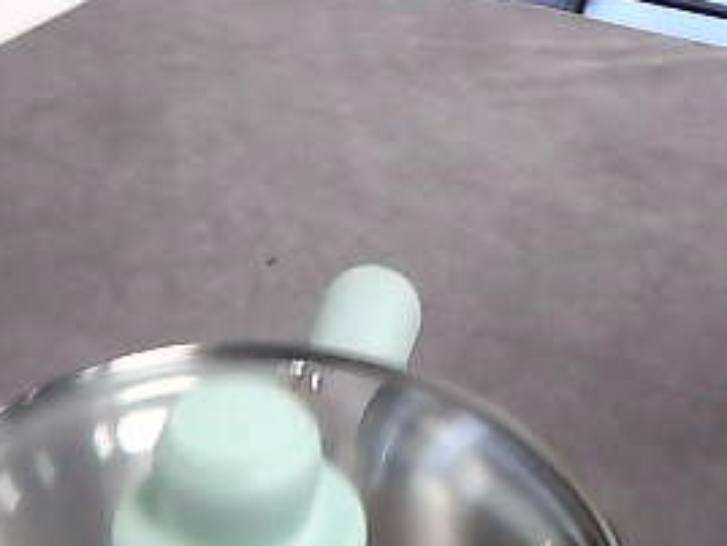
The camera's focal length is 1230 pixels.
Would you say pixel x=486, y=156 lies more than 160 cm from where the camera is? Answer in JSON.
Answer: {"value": false}
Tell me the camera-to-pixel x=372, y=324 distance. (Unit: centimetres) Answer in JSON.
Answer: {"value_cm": 36.4}
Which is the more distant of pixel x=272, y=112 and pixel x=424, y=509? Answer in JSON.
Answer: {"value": "pixel x=272, y=112"}
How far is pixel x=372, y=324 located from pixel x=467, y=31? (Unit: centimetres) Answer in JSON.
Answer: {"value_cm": 53.2}
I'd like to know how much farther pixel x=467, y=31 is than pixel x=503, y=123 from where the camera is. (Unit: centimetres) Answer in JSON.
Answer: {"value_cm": 11.3}
